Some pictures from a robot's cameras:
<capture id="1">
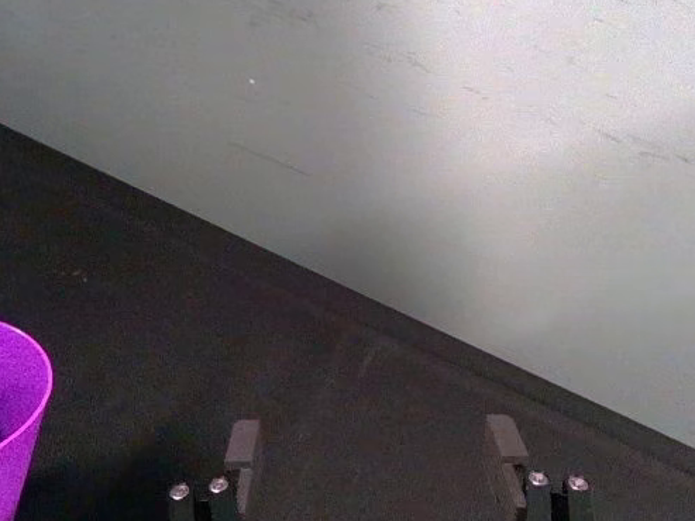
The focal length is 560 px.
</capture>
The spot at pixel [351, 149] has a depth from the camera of 70 centimetres.
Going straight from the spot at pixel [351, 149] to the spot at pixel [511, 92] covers 20 centimetres.
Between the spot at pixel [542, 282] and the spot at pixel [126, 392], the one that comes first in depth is the spot at pixel [126, 392].
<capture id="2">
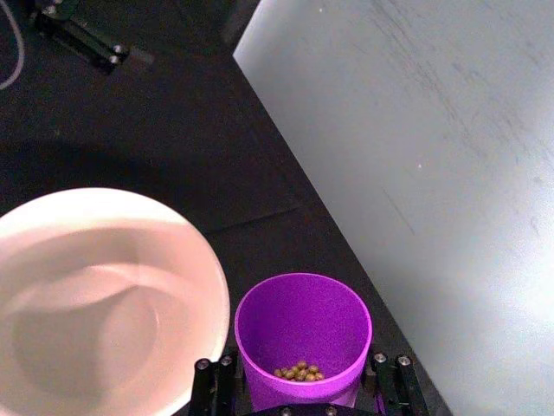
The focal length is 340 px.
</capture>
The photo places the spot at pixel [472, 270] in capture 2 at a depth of 64 centimetres.
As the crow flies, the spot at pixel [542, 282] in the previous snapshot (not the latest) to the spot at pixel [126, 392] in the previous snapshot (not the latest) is 55 centimetres.
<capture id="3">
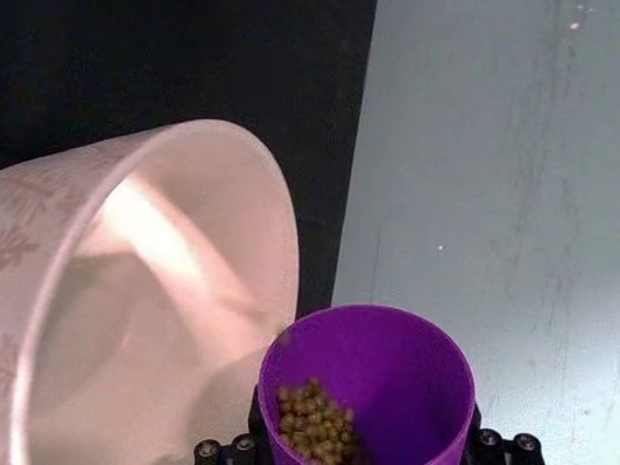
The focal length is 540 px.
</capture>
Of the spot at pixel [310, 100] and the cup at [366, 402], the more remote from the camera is the spot at pixel [310, 100].
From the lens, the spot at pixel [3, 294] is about 12 centimetres away.
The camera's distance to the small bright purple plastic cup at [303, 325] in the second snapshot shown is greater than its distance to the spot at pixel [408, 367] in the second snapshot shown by 3 centimetres.
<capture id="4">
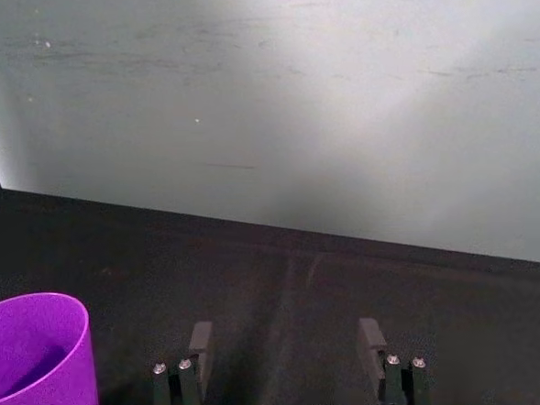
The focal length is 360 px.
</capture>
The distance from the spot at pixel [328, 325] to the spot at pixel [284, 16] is 50 centimetres.
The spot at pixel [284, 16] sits 58 centimetres from the camera.
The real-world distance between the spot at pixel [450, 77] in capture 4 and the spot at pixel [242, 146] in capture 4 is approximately 37 centimetres.
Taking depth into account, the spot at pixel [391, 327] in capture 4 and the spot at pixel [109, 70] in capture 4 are 69 centimetres apart.
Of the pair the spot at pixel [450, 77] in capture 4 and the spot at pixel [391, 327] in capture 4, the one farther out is the spot at pixel [450, 77] in capture 4.
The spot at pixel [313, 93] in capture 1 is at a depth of 68 centimetres.
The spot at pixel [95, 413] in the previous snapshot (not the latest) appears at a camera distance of 21 centimetres.
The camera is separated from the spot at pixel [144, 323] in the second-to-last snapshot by 24 centimetres.
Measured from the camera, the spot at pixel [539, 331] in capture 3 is 70 centimetres away.
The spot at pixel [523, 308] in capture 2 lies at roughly 59 centimetres from the camera.
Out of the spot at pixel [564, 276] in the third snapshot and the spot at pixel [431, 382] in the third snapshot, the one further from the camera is the spot at pixel [564, 276] in the third snapshot.
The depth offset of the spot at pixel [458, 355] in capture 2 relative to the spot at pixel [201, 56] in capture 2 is 19 centimetres.
